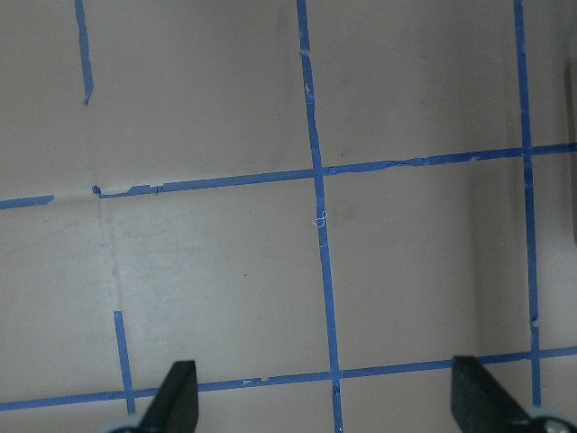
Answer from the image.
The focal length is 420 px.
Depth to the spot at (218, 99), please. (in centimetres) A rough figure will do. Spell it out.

Forty-seven centimetres

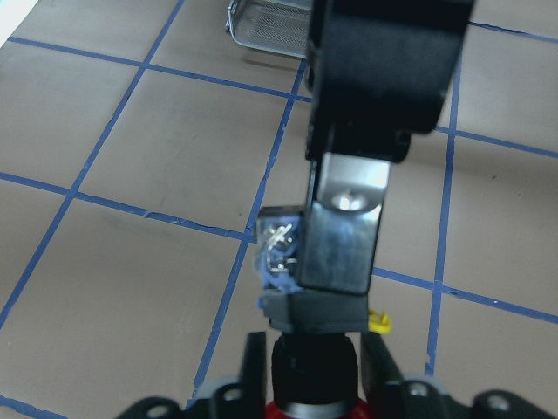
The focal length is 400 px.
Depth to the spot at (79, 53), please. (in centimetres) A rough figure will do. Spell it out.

Sixty-four centimetres

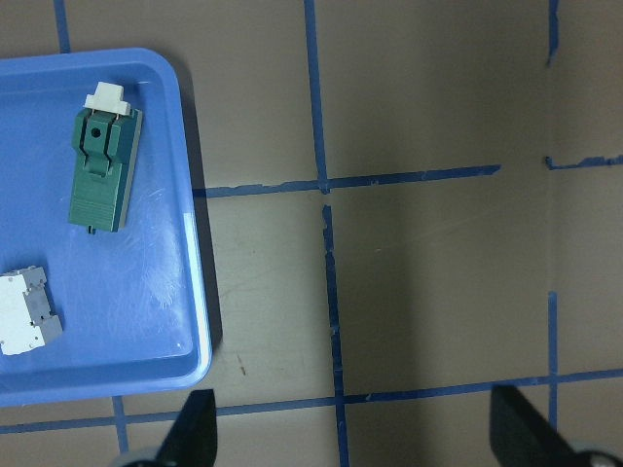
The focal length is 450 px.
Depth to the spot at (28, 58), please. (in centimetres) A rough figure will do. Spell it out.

Forty-one centimetres

